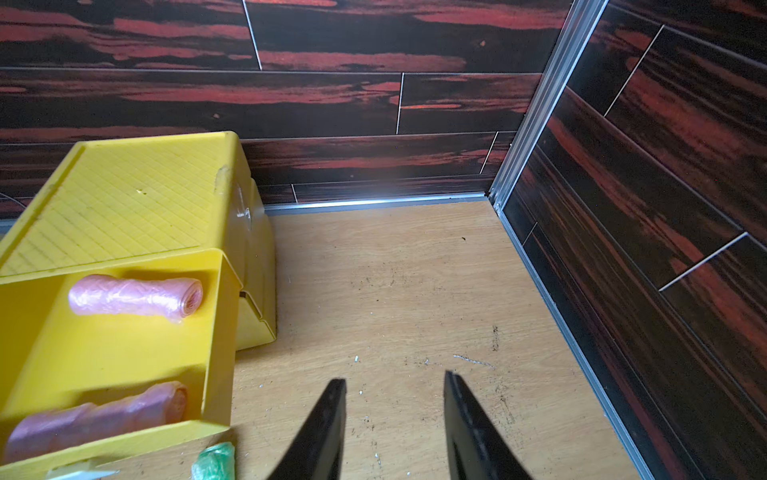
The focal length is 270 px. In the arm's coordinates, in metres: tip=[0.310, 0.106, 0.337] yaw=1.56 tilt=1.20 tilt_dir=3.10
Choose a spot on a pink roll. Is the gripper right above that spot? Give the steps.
Pink roll: at (102, 294)
Going straight down, the gripper lands at: (373, 469)
Error right in the picture ≈ -0.265 m
Error up in the picture ≈ 0.106 m
Picture right, in the arm's axes = (cos(yaw), sin(yaw)) = (cos(1.56), sin(1.56)) = (0.011, 1.000)
Picture up, in the arm's axes = (-sin(yaw), cos(yaw)) = (-1.000, 0.011)
Move = error right × picture right + error up × picture up = -0.265 × (0.011, 1.000) + 0.106 × (-1.000, 0.011) = (-0.109, -0.264) m
Target = tip + move = (0.310, 0.106) + (-0.109, -0.264) = (0.201, -0.158) m
Distance to move = √((-0.109)² + (-0.264)²) = 0.286 m
Lined up (within 0.02 m)? 0.286 ≥ 0.02, so no
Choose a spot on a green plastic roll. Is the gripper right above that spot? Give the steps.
Green plastic roll: at (222, 454)
Going straight down, the gripper lands at: (373, 469)
Error right in the picture ≈ -0.178 m
Error up in the picture ≈ 0.009 m
Picture right, in the arm's axes = (cos(yaw), sin(yaw)) = (cos(1.56), sin(1.56)) = (0.011, 1.000)
Picture up, in the arm's axes = (-sin(yaw), cos(yaw)) = (-1.000, 0.011)
Move = error right × picture right + error up × picture up = -0.178 × (0.011, 1.000) + 0.009 × (-1.000, 0.011) = (-0.011, -0.178) m
Target = tip + move = (0.310, 0.106) + (-0.011, -0.178) = (0.299, -0.072) m
Distance to move = √((-0.011)² + (-0.178)²) = 0.178 m
Lined up (within 0.02 m)? 0.178 ≥ 0.02, so no
